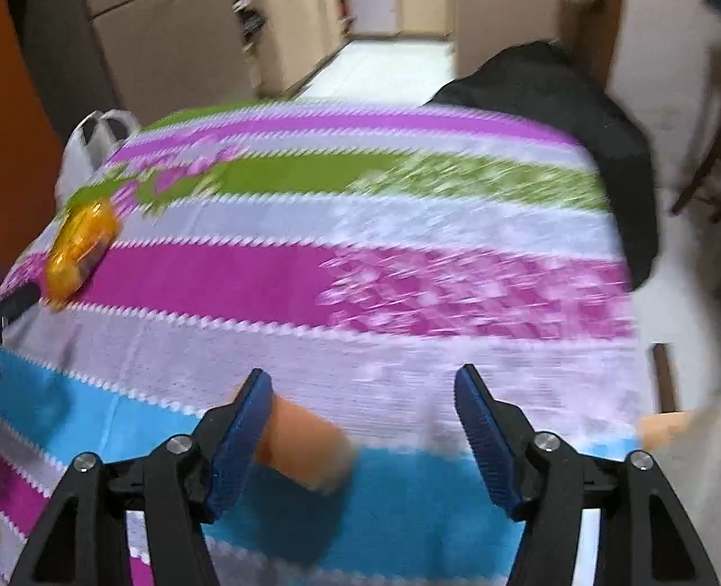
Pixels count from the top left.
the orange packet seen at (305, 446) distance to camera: 4.8 inches
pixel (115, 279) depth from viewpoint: 8.9 inches
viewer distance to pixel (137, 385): 6.8 inches
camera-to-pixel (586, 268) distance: 7.6 inches
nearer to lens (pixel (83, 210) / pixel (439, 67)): pixel (83, 210)
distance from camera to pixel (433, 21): 83.3 inches
